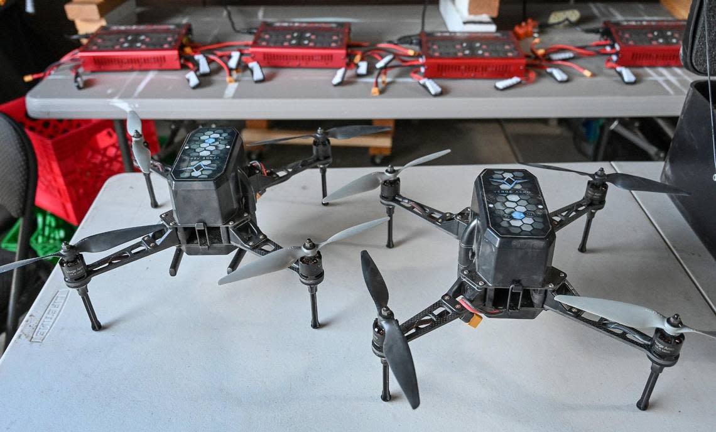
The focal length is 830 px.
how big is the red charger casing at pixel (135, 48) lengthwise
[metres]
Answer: approx. 0.23 m
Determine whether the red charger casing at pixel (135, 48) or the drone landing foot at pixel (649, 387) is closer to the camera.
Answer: the drone landing foot
